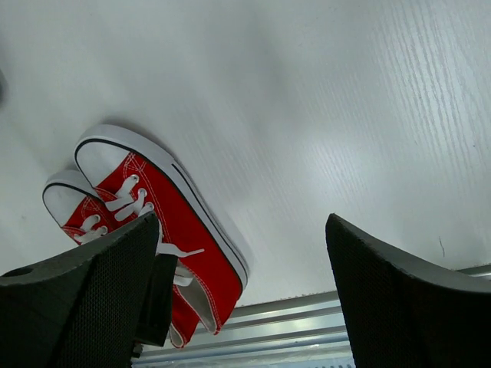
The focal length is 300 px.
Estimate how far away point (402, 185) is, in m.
0.278
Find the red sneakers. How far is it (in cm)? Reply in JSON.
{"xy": [165, 218], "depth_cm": 30.2}
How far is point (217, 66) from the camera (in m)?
0.279
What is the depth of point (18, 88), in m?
0.348
